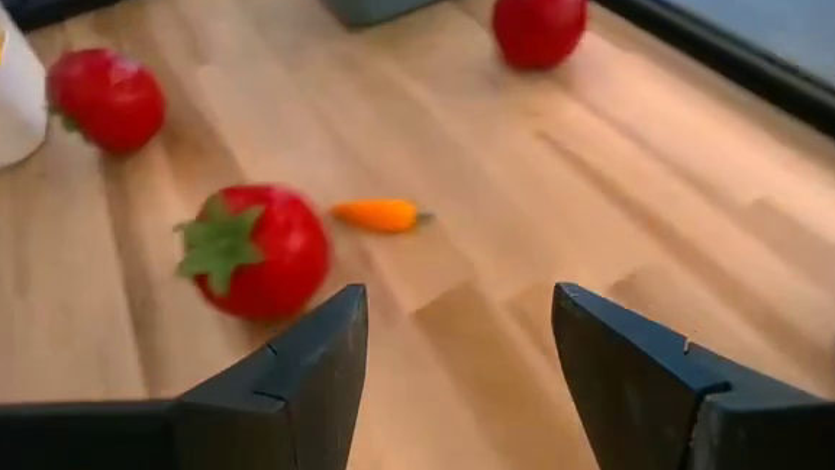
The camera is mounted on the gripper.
Operator: How far to the side of the end effector does the small orange pepper at pixel (384, 215) lie in inches? Format: JSON Count right as positive.
Robot: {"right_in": -1.3}
Operator: Measured only along the gripper's pointing direction, how far away from the fingertips is the small orange pepper at pixel (384, 215) in inches? Format: JSON
Robot: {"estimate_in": 6.2}
